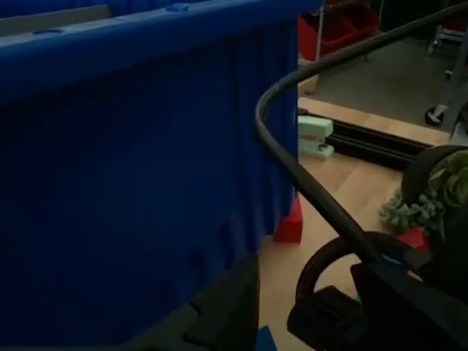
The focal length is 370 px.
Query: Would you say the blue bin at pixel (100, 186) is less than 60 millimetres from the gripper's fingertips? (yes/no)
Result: no
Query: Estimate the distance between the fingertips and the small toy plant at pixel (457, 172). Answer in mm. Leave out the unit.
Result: 315
